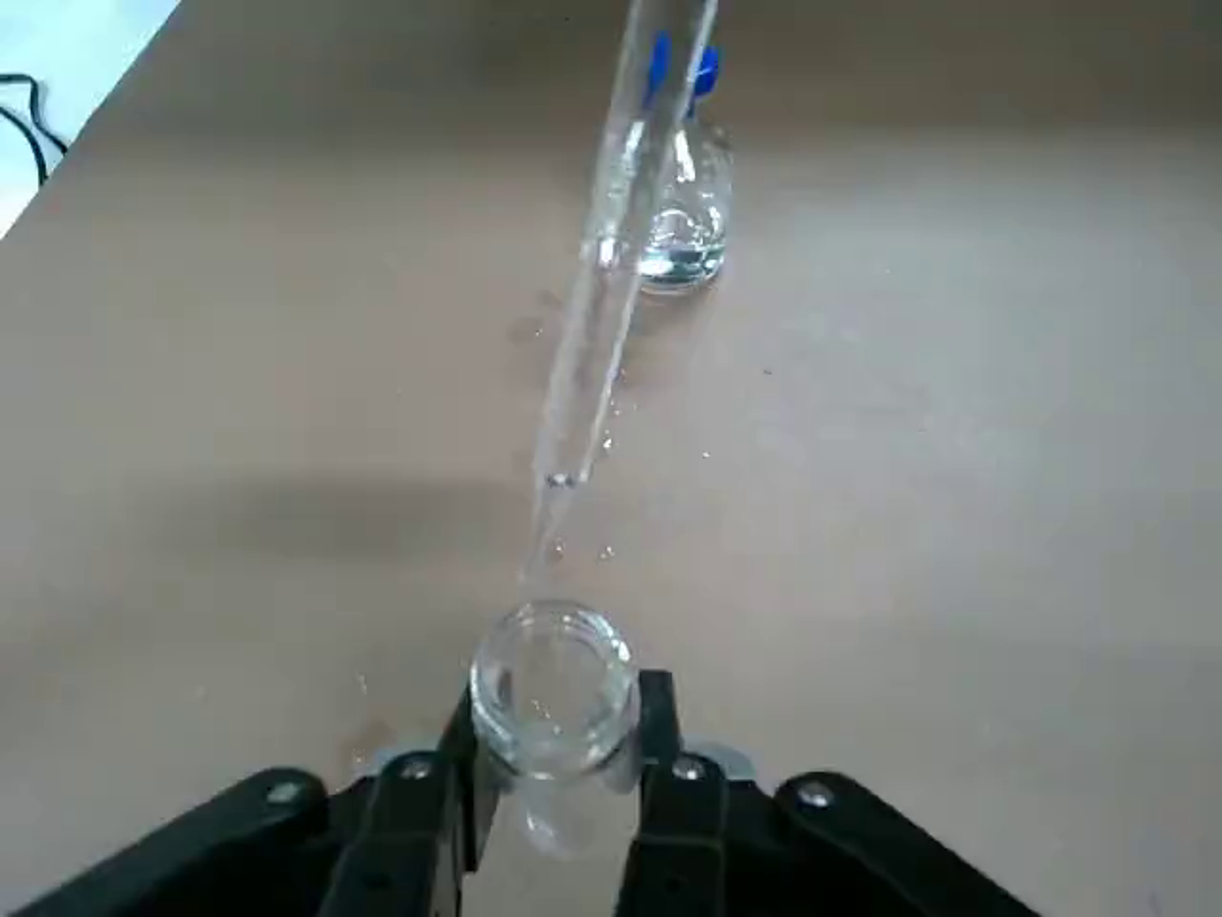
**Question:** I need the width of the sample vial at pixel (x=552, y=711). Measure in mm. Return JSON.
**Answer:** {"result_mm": 28}

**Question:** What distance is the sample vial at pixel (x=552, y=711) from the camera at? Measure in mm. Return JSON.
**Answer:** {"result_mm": 132}

